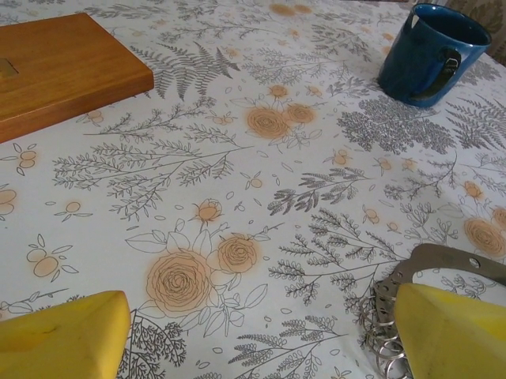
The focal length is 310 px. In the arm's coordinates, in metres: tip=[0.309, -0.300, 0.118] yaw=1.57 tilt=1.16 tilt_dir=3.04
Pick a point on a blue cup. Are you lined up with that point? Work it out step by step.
Blue cup: at (438, 43)
Spot straight below the gripper: (220, 366)
Gap right in the image: about 0.189 m
Gap up in the image: about 0.276 m
Image right, in the arm's axes = (cos(yaw), sin(yaw)) = (cos(1.57), sin(1.57)) = (0.001, 1.000)
Image up, in the arm's axes = (-sin(yaw), cos(yaw)) = (-1.000, 0.001)
Move = gap right * image right + gap up * image up = 0.189 * (0.001, 1.000) + 0.276 * (-1.000, 0.001) = (-0.276, 0.189) m
New position = tip + move = (0.309, -0.300) + (-0.276, 0.189) = (0.033, -0.111) m
Distance to move = sqrt((-0.276)^2 + 0.189^2) = 0.335 m
Lined up (within 0.02 m)? 0.335 >= 0.02, so no
